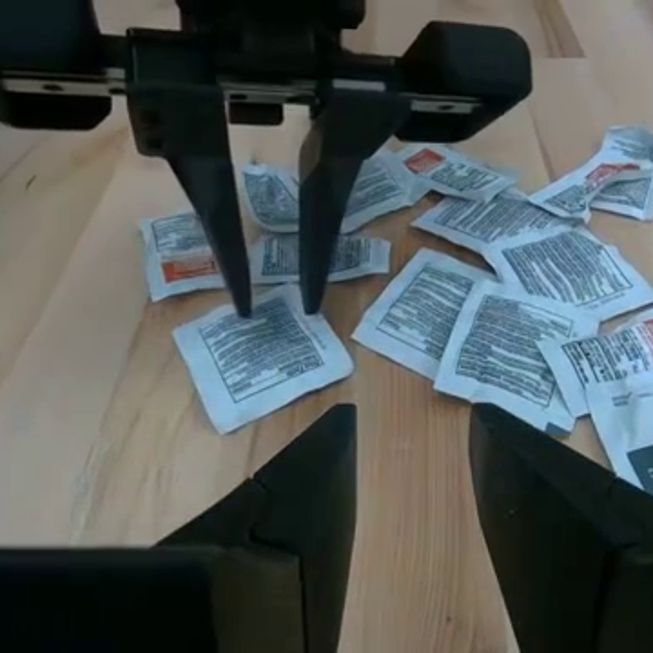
Along the tool axis, the white packet at (260, 360) sits beyond the tool tip by 4.0 in.
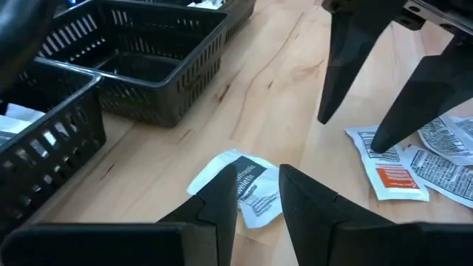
Along the tool axis, the basket at (53, 89) sits beyond the tool tip by 2.7 in.
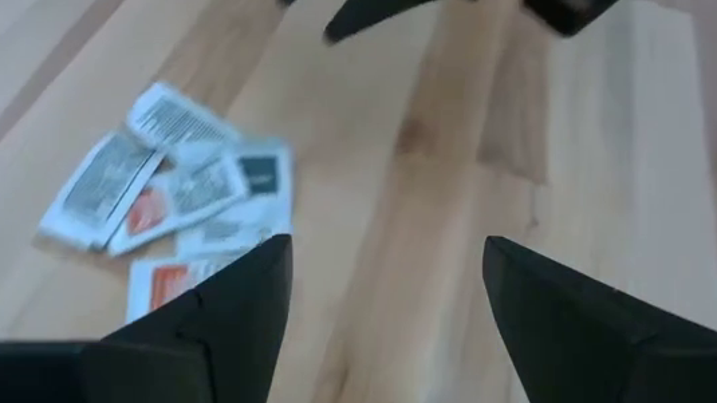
Along the tool axis, the white packet at (95, 198) sits beyond the tool tip by 3.1 in.
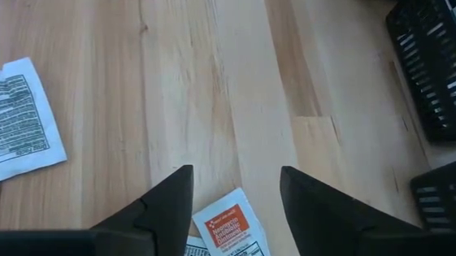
Along the tool axis, the orange-label packet sits beyond the tool tip by 0.9 in.
